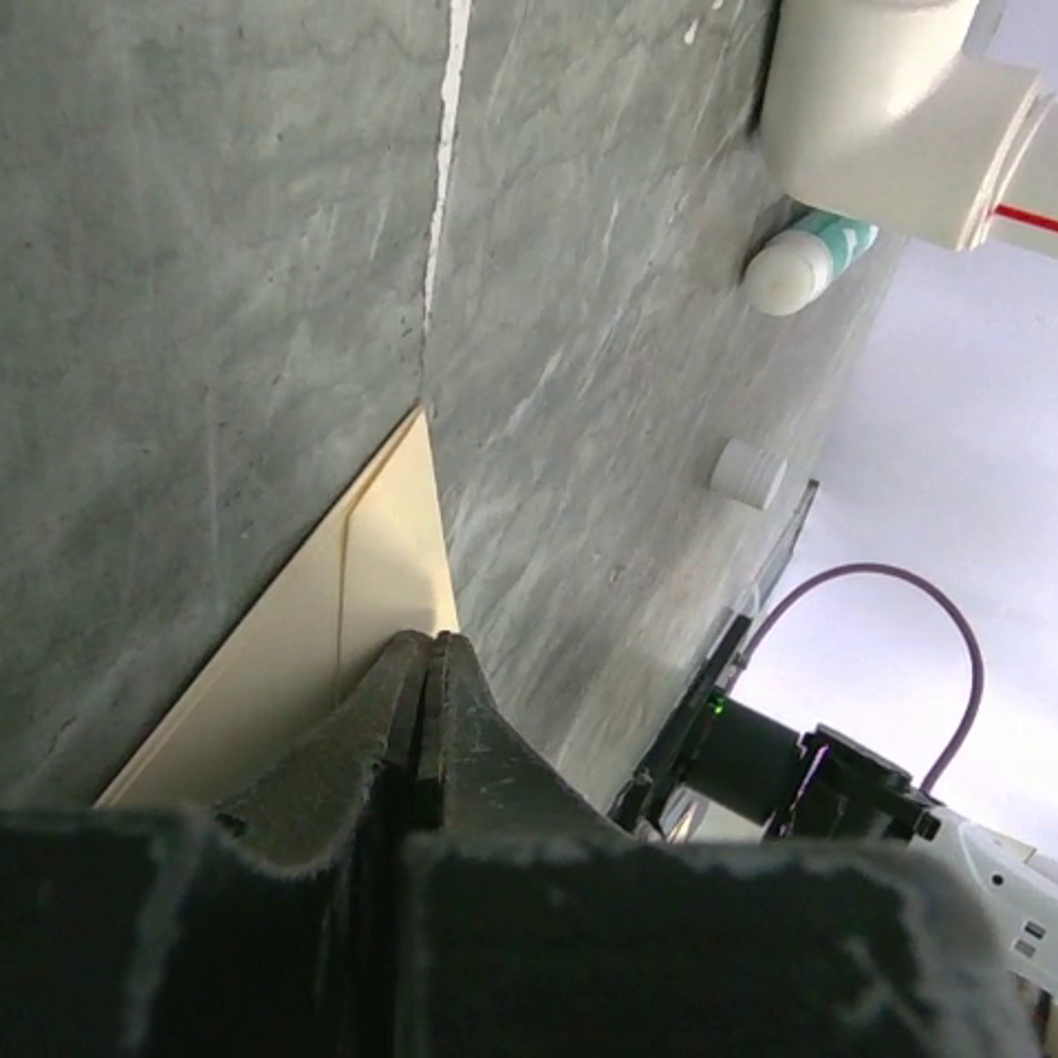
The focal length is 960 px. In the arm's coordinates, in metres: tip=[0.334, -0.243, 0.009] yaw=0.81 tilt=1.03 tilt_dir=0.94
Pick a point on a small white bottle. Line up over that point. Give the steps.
Small white bottle: pixel (803, 258)
Spot straight below the gripper: (409, 636)
Error right in the image: about 0.151 m
Error up in the image: about 0.001 m
Image right, in the arm's axes = (cos(yaw), sin(yaw)) = (cos(0.81), sin(0.81)) = (0.689, 0.724)
Image up, in the arm's axes = (-sin(yaw), cos(yaw)) = (-0.724, 0.689)
Move = error right * image right + error up * image up = 0.151 * (0.689, 0.724) + 0.001 * (-0.724, 0.689) = (0.103, 0.110) m
New position = tip + move = (0.334, -0.243) + (0.103, 0.110) = (0.437, -0.133) m
Length of the move = sqrt(0.103^2 + 0.110^2) = 0.151 m
Lined up to begin with (within 0.02 m)? 0.151 >= 0.02, so no
